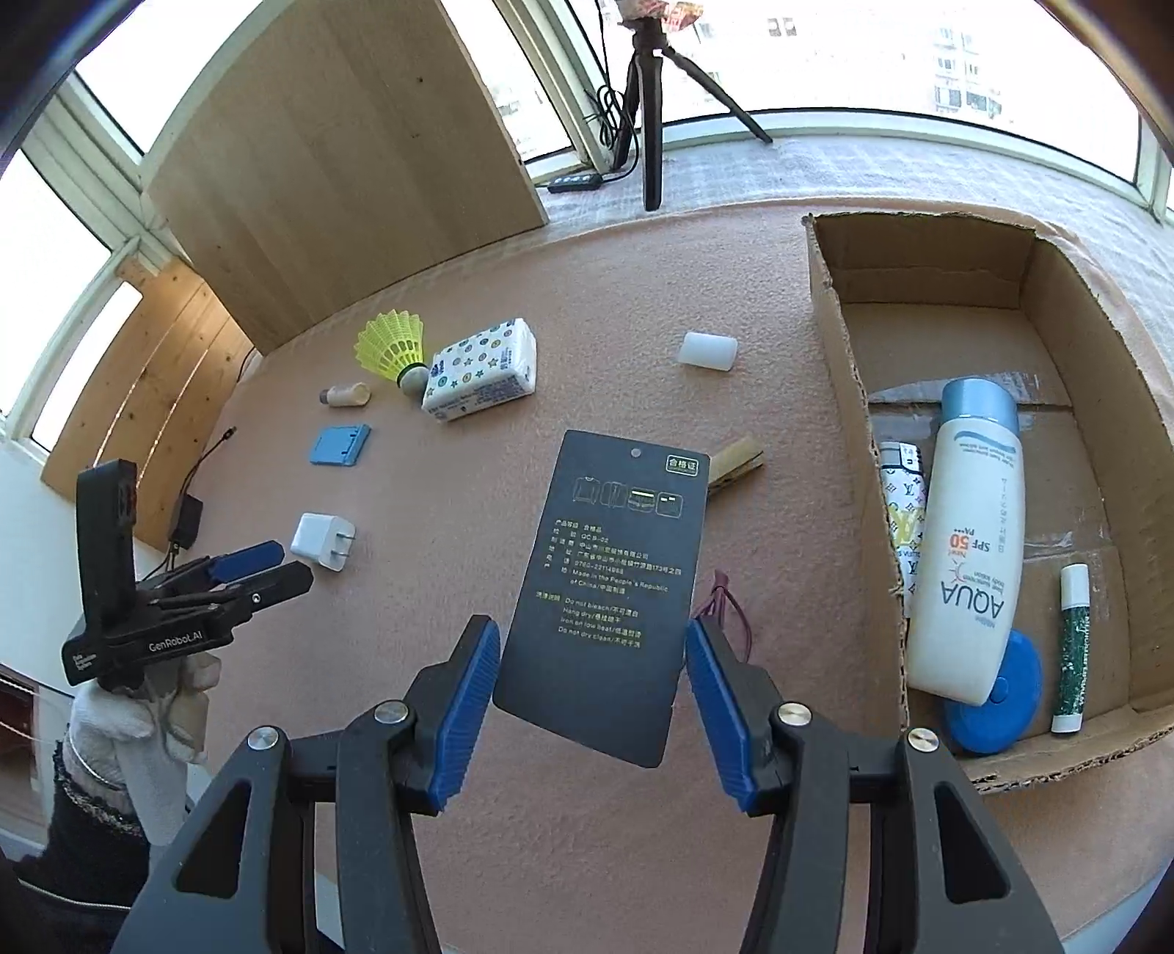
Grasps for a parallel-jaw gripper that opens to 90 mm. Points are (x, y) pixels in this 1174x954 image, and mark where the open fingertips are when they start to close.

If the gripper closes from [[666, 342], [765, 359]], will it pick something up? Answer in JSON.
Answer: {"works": true}

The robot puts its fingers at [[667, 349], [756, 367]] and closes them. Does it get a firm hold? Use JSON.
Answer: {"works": true}

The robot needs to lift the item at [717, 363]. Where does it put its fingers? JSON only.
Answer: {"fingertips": [[650, 365], [770, 349]]}

